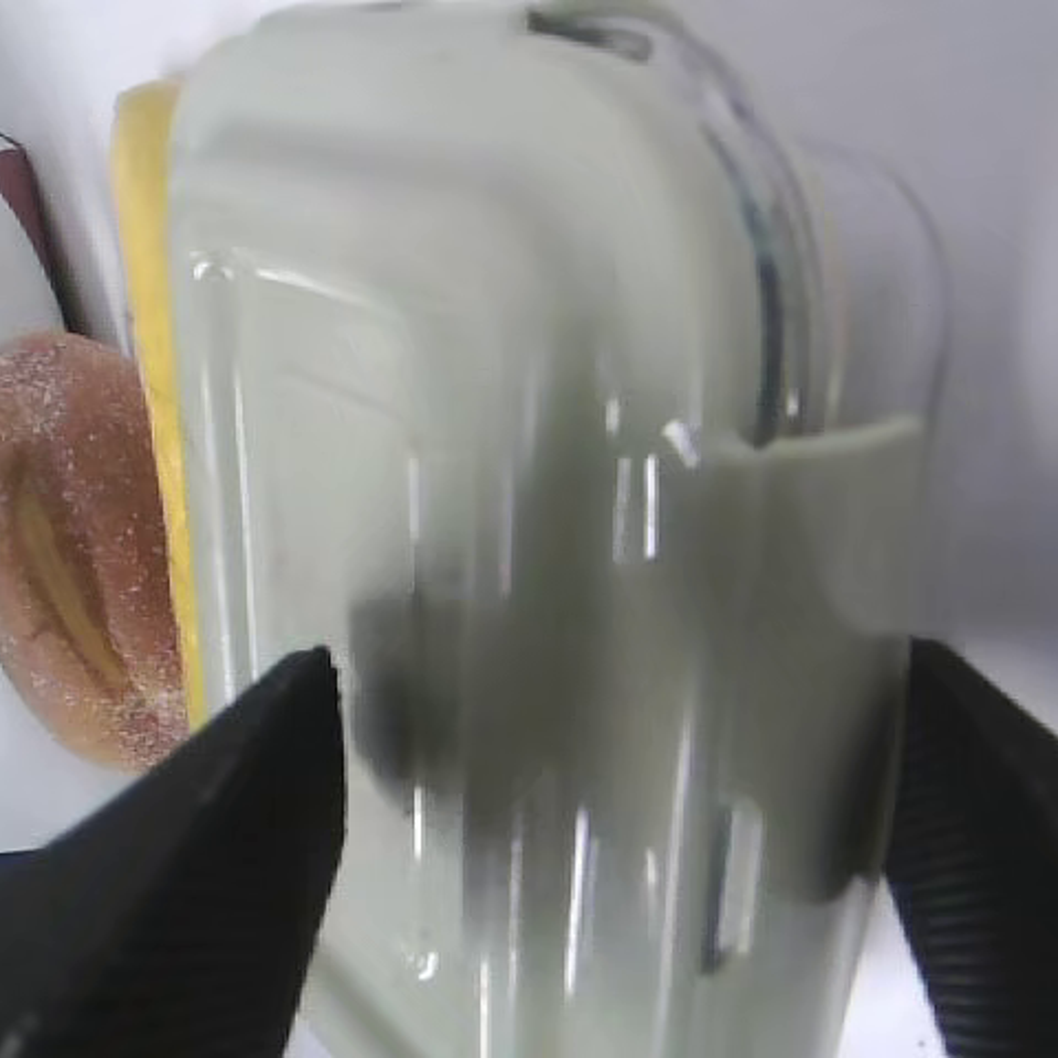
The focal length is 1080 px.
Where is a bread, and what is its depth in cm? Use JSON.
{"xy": [51, 479], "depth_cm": 25.3}
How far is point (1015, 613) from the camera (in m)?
0.127
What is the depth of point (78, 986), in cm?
6.2
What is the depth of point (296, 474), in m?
0.126
